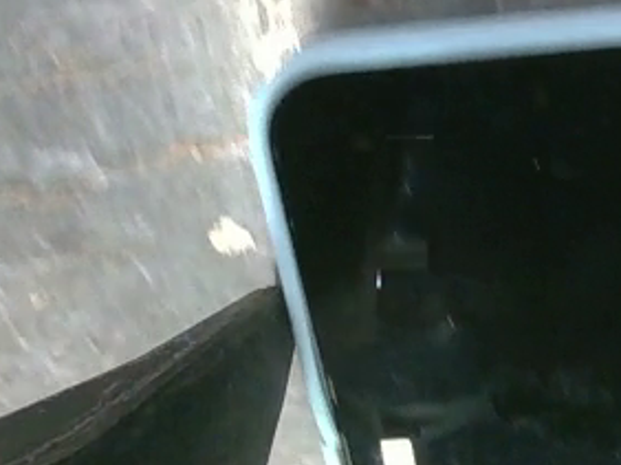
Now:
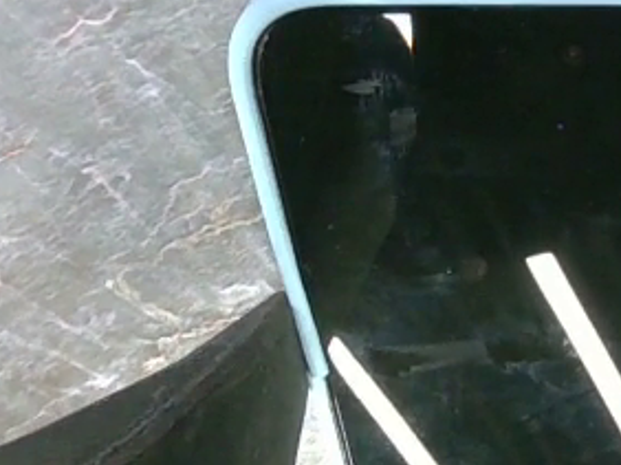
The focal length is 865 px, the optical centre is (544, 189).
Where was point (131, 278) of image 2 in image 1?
out of view
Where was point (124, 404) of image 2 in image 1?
on the gripper
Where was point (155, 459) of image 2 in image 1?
on the gripper
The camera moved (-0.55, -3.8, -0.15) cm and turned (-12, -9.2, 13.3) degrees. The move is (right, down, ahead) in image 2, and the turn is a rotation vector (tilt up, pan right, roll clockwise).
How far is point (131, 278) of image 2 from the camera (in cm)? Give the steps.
In image 1: out of view, so can't triangulate
Estimated depth ≈ 15.3 cm
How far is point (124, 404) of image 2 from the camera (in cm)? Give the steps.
In image 1: it moves with the camera, so can't triangulate
Estimated depth ≈ 9.5 cm
